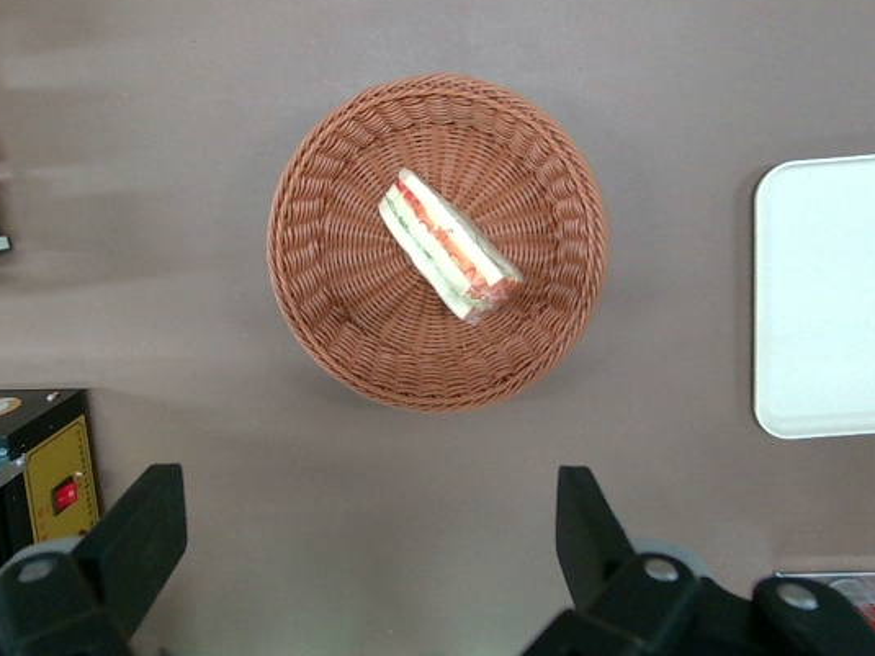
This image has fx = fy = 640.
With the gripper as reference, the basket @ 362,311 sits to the left.
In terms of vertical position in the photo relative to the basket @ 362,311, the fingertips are further down.
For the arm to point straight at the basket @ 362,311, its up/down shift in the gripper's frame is 0.059 m down.
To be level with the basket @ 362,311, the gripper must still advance 0.438 m.
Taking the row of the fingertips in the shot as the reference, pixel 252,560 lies below it.
